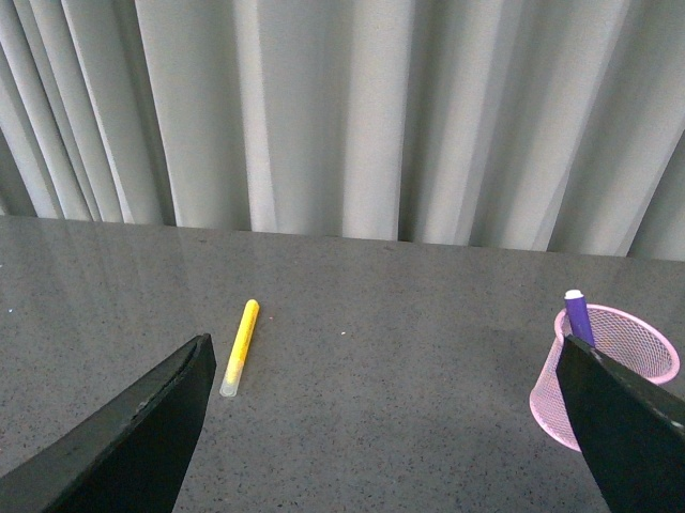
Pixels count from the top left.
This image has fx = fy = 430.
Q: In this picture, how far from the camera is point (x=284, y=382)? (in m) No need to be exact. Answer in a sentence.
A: The z-distance from the camera to point (x=284, y=382) is 0.42 m.
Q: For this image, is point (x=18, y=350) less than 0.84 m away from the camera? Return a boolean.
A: true
